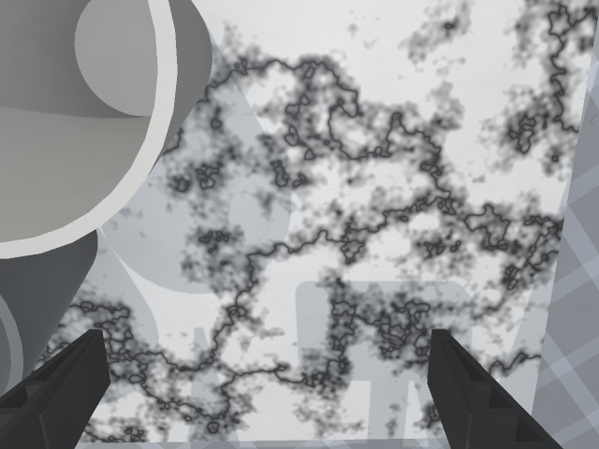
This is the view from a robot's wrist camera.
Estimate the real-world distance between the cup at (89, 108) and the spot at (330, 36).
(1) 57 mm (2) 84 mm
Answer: 2
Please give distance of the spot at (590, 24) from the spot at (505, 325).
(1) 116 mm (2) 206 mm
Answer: 1
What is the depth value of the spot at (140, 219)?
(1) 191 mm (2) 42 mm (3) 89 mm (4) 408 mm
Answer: 1
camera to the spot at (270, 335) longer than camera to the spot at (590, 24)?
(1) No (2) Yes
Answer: 2
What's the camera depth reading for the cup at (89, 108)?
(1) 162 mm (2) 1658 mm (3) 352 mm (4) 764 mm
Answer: 1
